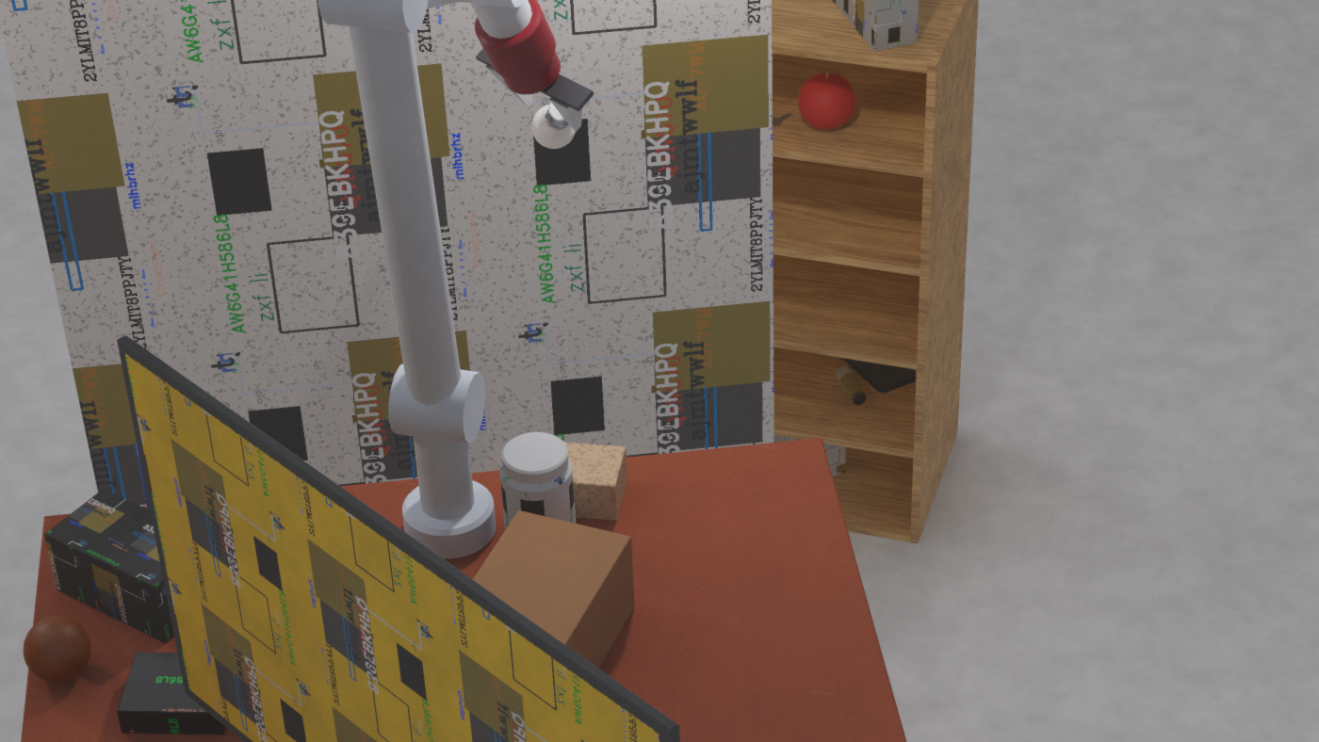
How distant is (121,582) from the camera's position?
88.63 inches

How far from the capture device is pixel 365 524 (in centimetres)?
173.2

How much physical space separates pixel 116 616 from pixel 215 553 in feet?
1.276

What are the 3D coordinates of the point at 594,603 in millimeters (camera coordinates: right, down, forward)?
(-55, 194, 2176)

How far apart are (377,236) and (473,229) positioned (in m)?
0.100

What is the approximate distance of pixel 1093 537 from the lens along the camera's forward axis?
374.8cm

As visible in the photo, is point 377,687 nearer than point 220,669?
Yes

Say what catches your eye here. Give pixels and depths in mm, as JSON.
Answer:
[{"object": "box", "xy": [112, 563], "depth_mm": 2249}, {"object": "bulb", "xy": [551, 128], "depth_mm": 2528}]

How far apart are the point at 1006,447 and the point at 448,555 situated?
1.737 metres

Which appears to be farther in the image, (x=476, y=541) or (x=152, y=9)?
(x=152, y=9)

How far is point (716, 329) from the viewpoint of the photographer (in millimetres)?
2824

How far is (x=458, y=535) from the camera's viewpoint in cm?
232.2

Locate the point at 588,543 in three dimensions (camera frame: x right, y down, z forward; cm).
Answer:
(-6.1, 14.8, 222.7)

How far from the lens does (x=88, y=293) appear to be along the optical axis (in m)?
2.698

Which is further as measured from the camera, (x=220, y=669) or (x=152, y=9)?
(x=152, y=9)

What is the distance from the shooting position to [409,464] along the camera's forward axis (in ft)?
9.461

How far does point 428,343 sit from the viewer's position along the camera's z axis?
7.229 feet

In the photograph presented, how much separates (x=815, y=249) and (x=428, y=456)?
4.293 feet
